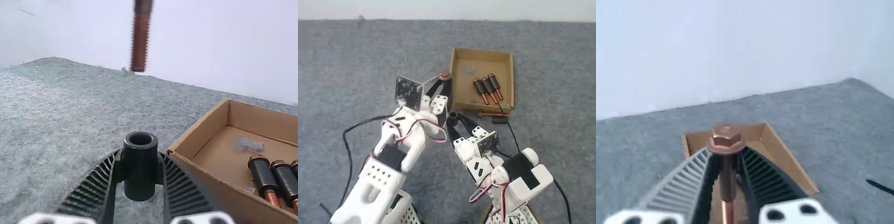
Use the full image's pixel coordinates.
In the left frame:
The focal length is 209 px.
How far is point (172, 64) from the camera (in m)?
0.47
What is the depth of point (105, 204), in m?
0.08
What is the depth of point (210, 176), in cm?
16.3
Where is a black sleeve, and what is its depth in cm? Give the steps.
Location: (140, 173)
Endpoints: (139, 131), (139, 201)
Size in pixels = 201 - 131 = 70 px
Real size ≈ 3.8 cm
Distance = focal length · real size / size in pixels = 209 · 3.8 / 70 = 11.3 cm
